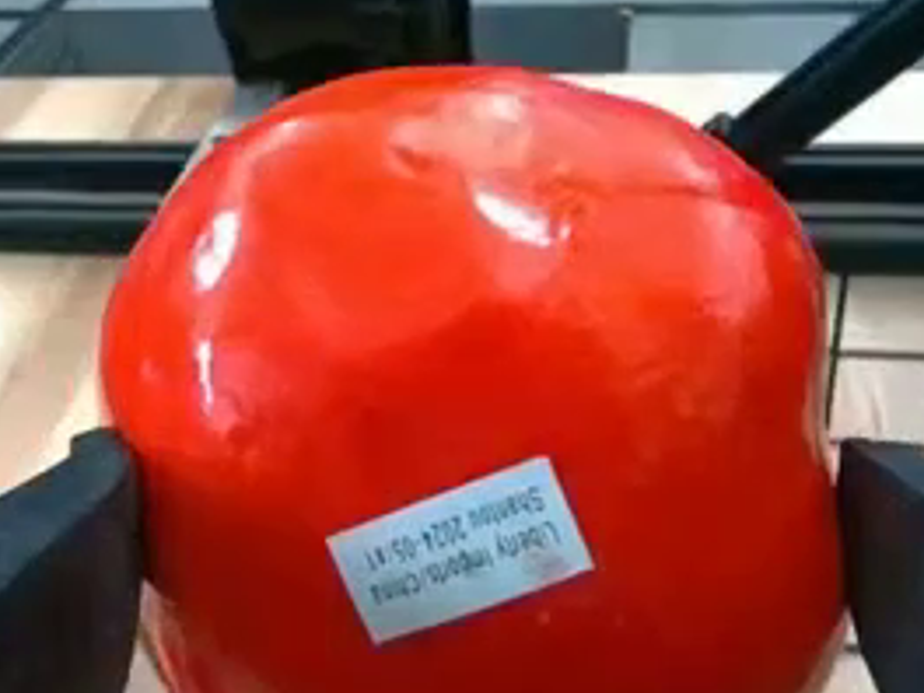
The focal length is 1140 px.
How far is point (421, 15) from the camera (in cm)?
44.6
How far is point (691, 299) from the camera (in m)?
0.094
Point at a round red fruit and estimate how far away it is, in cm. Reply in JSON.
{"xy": [470, 453], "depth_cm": 9.1}
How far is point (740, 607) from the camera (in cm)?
9.2
